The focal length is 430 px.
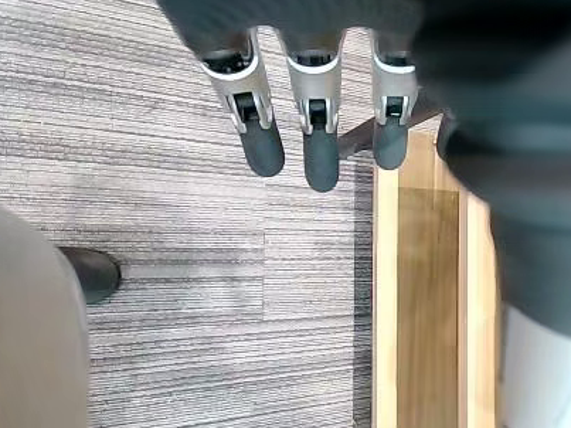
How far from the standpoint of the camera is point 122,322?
532mm

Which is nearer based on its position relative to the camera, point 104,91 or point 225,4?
point 225,4

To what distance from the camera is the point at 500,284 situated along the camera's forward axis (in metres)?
0.062

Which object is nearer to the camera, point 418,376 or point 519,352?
point 519,352

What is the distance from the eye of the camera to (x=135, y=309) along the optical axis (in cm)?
53.6

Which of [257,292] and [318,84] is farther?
[257,292]

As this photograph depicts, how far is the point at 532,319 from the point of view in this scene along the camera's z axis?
59mm

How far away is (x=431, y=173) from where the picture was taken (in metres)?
0.553

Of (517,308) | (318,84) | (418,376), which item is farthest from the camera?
(418,376)

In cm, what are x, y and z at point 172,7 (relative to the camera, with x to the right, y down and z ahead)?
(-1.8, -3.3, 7.5)

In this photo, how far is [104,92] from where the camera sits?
543 mm

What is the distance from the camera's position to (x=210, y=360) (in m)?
0.560

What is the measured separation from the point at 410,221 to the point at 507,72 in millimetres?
520

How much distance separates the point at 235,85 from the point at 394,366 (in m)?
0.492

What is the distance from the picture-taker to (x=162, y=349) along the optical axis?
54.3 centimetres

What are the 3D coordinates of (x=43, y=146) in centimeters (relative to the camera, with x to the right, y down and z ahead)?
(-26.7, -7.3, 52.0)

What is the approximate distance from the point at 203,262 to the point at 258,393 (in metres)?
0.195

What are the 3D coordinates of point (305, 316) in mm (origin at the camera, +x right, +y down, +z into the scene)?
(29, 148, 603)

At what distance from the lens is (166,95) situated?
56.3 centimetres

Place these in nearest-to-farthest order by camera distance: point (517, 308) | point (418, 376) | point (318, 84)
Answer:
1. point (517, 308)
2. point (318, 84)
3. point (418, 376)

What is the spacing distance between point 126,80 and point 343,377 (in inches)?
19.40

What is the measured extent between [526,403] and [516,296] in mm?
21

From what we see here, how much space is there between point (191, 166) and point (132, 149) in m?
0.070
